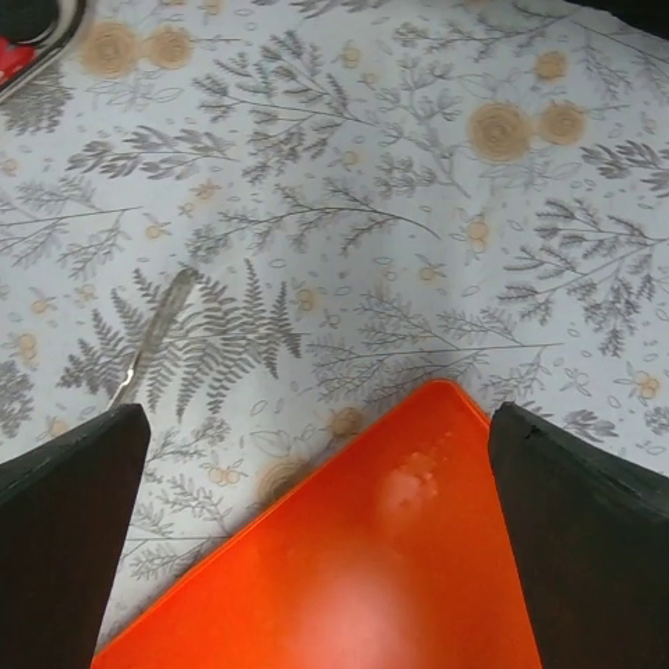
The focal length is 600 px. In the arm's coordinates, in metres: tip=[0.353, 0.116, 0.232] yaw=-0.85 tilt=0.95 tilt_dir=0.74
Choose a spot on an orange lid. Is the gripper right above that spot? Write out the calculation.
Orange lid: at (392, 587)
Where the gripper would land: (331, 399)
Error right in the picture ≈ 0.037 m
Error up in the picture ≈ -0.115 m
Picture right, in the arm's axes = (cos(yaw), sin(yaw)) = (cos(-0.85), sin(-0.85)) = (0.660, -0.751)
Picture up, in the arm's axes = (-sin(yaw), cos(yaw)) = (0.751, 0.660)
Move = error right × picture right + error up × picture up = 0.037 × (0.660, -0.751) + (-0.115) × (0.751, 0.660) = (-0.062, -0.104) m
Target = tip + move = (0.353, 0.116) + (-0.062, -0.104) = (0.291, 0.012) m
Length of the move = √((-0.062)² + (-0.104)²) = 0.121 m
Lined up (within 0.02 m)? 0.121 ≥ 0.02, so no
